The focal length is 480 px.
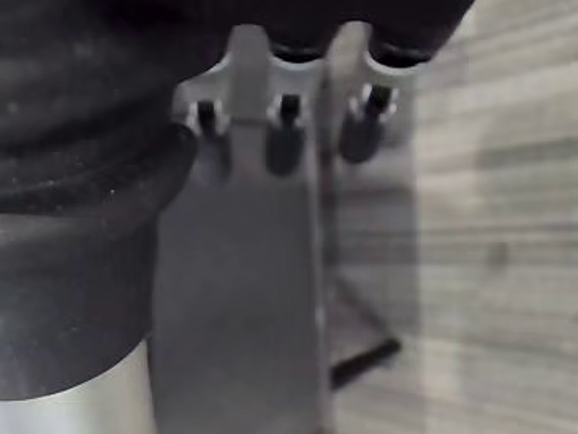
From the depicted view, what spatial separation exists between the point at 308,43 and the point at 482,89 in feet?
1.96

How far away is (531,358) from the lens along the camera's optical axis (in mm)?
622

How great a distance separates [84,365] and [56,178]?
2.9 centimetres

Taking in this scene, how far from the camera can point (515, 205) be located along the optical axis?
2.022 ft

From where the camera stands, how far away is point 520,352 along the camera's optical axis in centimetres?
63.1

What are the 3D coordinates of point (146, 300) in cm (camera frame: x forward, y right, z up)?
(7.6, -2.3, -1.4)

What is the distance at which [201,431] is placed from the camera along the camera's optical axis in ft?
1.35

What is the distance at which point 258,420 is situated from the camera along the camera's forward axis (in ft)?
1.53

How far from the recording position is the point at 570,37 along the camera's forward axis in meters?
0.56

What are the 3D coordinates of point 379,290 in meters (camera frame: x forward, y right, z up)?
(0.761, 0.144, -0.117)

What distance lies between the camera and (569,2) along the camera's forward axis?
0.56 meters

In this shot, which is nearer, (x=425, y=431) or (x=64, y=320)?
(x=64, y=320)

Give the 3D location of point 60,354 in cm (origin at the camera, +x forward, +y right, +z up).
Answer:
(6.2, -3.1, -1.9)

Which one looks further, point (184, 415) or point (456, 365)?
point (456, 365)

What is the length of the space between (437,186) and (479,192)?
0.06m

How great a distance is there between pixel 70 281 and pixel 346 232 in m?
0.74

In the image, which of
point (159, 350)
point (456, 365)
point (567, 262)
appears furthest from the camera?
point (456, 365)

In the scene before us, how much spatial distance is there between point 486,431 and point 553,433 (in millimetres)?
85

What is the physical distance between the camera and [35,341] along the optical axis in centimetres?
5.9

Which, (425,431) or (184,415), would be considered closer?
(184,415)

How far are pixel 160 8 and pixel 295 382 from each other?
0.50 meters

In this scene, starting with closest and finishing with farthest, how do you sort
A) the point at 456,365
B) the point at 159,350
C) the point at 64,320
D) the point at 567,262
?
the point at 64,320
the point at 159,350
the point at 567,262
the point at 456,365

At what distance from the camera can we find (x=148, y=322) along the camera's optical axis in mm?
79
